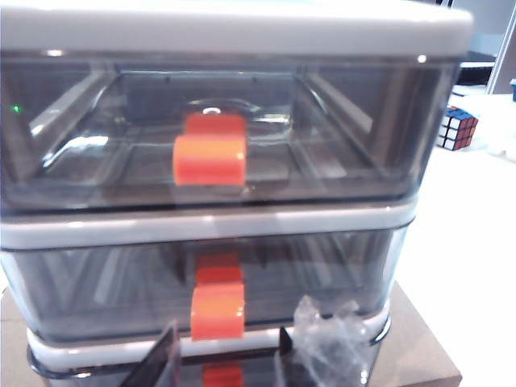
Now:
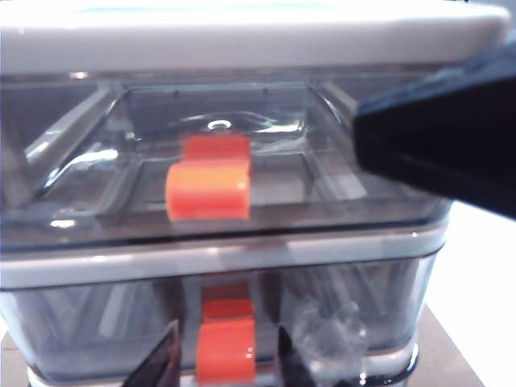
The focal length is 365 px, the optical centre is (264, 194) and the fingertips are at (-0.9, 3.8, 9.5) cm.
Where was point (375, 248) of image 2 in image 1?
[353, 220]
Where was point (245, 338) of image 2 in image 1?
[236, 299]
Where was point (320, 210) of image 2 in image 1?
[305, 186]
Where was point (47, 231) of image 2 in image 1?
[48, 198]
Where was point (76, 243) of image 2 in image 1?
[77, 209]
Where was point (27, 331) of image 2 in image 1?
[29, 292]
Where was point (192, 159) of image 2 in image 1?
[193, 133]
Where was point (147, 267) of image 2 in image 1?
[146, 232]
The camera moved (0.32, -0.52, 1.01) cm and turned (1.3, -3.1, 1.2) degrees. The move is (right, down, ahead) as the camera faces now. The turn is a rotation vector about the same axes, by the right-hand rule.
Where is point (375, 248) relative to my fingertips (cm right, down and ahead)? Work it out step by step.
Same point in image 1: (353, 220)
Lens distortion: small
Corrected for the turn = (353, 220) rotated by (-1.3, 3.1, -1.2) degrees = (375, 227)
Parallax in y = 227 − 248 = -21 px
Pixels from centre = 227 − 194 = 33 px
Depth = (focal length × move down − pixels from centre × move ahead) / parallax = (365 × (-0.52) − 33 × 1.01) / (-21) = (-189.8 − 33.33) / (-21) = -223.13 / (-21) = 10.6 cm
Right of the camera = (x − centre x) × depth / focal length = (375 − 264) × 10.6 / 365 = 3.2 cm
Down from the camera = (y − centre y) × depth / focal length = (248 − 194) × 10.6 / 365 = 1.6 cm
From the fingertips = (right, down, depth) − fingertips = (3.2, 1.6, 10.6) − (-0.9, 3.8, 9.5) = (4.1, -2.2, 1.1) cm
Between the fingers? no
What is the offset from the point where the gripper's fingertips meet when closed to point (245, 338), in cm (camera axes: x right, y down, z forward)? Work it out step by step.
Same point in image 1: (236, 299)
Lens distortion: small
Corrected for the turn = (236, 299) rotated by (-1.3, 3.1, -1.2) degrees = (258, 308)
Parallax in y = 308 − 338 = -30 px
Pixels from centre = 308 − 194 = 114 px
Depth = (focal length × move down − pixels from centre × move ahead) / parallax = (365 × (-0.52) − 114 × 1.01) / (-30) = (-189.8 − 115.14) / (-30) = -304.94 / (-30) = 10.2 cm
Right of the camera = (x − centre x) × depth / focal length = (245 − 264) × 10.2 / 365 = -0.5 cm
Down from the camera = (y − centre y) × depth / focal length = (338 − 194) × 10.2 / 365 = 4.0 cm
From the fingertips = (right, down, depth) − fingertips = (-0.5, 4.0, 10.2) − (-0.9, 3.8, 9.5) = (0.4, 0.2, 0.7) cm
Between the fingers? maybe
